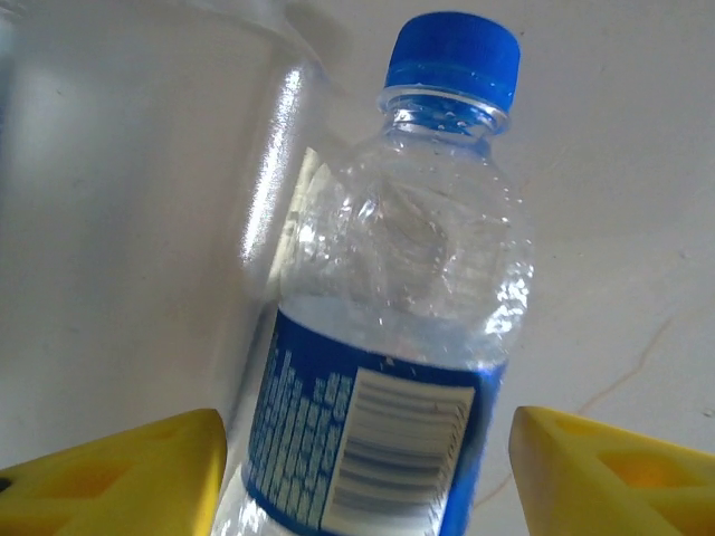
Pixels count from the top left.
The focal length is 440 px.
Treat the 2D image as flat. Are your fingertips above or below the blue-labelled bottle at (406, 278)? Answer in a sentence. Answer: In the 2D image, the fingertips are below the blue-labelled bottle at (406, 278).
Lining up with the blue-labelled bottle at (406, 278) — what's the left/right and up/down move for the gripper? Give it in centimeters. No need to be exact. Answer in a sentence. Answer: I'd say 1 cm right and 3 cm up.
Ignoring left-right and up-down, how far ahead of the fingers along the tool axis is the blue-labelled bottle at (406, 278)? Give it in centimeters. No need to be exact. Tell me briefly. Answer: 1 cm from the fingertips.
